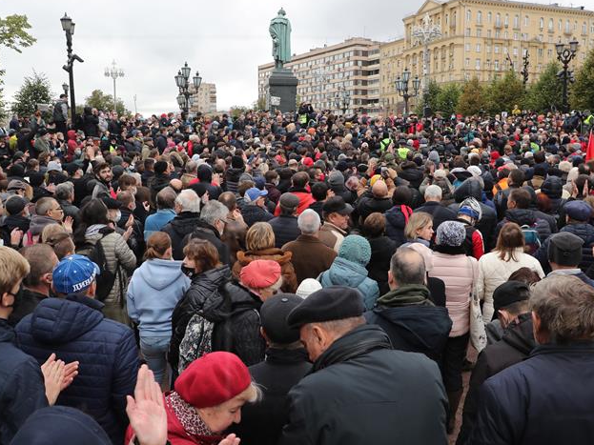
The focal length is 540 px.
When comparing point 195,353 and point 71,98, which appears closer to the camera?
point 195,353

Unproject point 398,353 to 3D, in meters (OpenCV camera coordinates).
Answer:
(0.45, 0.58, 2.40)

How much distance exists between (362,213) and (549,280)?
4.61m

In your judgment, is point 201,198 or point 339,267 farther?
point 201,198

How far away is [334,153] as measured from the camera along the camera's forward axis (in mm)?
16132

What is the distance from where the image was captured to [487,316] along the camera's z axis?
16.8 ft

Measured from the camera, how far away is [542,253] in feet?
18.5

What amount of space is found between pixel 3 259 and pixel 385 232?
15.6ft

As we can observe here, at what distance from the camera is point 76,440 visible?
1574 mm

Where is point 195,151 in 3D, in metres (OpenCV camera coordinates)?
(-2.99, -2.09, 16.15)

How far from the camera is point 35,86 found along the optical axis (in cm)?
3991

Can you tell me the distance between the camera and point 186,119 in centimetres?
2911

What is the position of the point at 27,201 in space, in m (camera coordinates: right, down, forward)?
(-3.43, -0.27, 7.01)

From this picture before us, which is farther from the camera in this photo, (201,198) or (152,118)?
(152,118)

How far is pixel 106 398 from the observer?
3109mm

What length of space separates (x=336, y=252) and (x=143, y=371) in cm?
351

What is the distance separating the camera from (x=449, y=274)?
4.76 m

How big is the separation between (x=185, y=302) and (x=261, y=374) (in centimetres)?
146

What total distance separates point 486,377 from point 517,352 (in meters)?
0.23

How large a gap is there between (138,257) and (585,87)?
1787 inches

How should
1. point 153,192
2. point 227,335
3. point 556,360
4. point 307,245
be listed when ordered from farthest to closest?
point 153,192 → point 307,245 → point 227,335 → point 556,360

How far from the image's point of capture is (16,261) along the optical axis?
2.80m

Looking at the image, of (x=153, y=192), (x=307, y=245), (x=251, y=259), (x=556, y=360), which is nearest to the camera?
(x=556, y=360)
